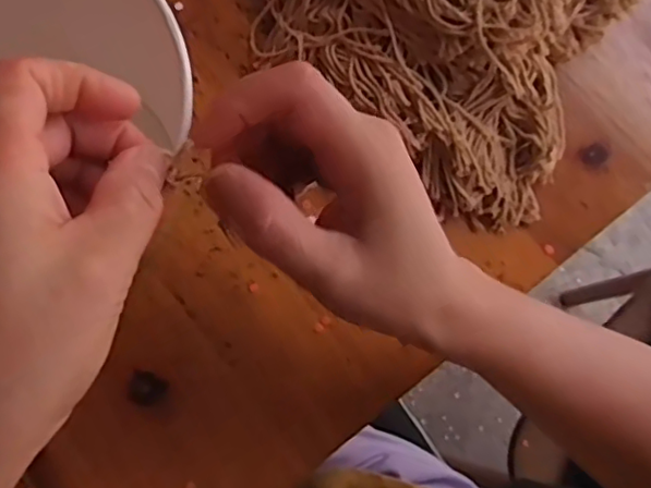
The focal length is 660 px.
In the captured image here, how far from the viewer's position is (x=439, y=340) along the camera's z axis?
0.899 feet

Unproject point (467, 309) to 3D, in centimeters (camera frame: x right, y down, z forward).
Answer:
(5.5, 2.6, 27.6)

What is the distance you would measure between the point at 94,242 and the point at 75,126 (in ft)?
0.180

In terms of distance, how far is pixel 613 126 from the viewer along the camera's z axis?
0.415m

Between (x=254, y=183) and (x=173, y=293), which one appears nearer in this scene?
(x=254, y=183)

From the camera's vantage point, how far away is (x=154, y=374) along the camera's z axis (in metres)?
0.361

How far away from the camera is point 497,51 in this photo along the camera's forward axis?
1.170 ft

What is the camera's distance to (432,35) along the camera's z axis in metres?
0.357

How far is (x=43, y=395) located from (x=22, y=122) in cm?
7.7

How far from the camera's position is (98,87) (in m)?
0.211

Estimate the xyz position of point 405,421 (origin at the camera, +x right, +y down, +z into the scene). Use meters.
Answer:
(0.067, 0.158, 0.621)

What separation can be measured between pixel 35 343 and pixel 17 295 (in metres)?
0.014

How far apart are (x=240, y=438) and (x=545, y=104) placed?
24.9cm

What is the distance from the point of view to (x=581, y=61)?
0.414 metres

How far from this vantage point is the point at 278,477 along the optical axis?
0.361 meters

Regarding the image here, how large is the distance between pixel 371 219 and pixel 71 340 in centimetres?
10.8

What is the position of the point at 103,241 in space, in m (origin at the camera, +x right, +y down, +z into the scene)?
(-0.066, -0.001, 0.190)

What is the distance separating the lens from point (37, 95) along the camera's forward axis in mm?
194

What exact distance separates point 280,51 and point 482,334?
0.202 m

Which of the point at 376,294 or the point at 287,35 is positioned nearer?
the point at 376,294

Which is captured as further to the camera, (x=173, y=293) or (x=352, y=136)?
(x=173, y=293)
